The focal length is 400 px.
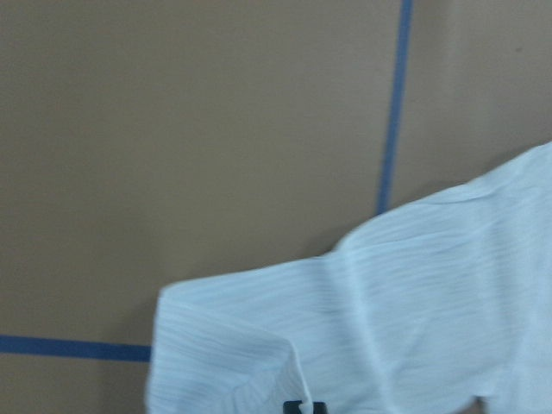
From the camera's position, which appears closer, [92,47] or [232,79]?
[92,47]

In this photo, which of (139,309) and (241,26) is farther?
(241,26)

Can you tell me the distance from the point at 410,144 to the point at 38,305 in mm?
292

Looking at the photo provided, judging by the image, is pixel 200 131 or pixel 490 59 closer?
pixel 200 131

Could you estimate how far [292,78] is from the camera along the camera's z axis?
0.302 metres

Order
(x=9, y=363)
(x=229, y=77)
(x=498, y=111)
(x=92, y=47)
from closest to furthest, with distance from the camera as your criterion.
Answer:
(x=9, y=363) < (x=92, y=47) < (x=229, y=77) < (x=498, y=111)

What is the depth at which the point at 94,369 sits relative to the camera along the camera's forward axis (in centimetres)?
24.2

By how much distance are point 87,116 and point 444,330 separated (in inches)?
12.08

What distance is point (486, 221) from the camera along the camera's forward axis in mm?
352

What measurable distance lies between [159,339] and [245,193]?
0.360 feet

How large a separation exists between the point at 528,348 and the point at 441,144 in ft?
0.647

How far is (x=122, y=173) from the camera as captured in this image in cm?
25.6

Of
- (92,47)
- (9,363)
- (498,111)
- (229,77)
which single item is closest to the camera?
(9,363)

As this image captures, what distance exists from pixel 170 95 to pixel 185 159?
0.146ft

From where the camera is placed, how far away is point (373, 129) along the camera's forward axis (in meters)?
0.323

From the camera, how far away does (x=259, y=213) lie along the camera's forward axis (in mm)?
285

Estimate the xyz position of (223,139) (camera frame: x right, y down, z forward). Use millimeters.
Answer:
(-37, -49, 280)

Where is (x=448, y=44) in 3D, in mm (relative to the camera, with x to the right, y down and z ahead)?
(153, -147, 356)

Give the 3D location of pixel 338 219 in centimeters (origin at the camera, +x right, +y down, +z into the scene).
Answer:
(4.7, 0.8, 30.6)

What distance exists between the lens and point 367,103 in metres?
0.323

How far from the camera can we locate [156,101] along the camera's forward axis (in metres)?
0.267

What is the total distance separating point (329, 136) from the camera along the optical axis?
309 mm

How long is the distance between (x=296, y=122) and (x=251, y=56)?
57 millimetres
